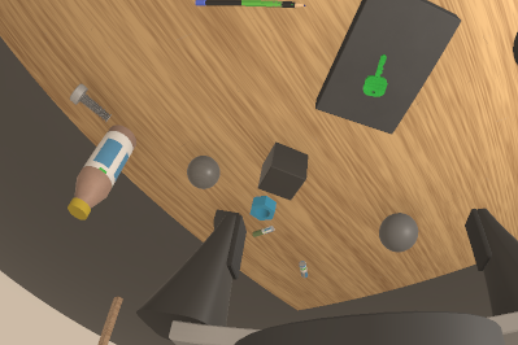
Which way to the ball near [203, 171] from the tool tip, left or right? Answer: left
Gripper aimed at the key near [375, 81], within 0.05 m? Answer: no
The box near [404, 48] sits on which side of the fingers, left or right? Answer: right
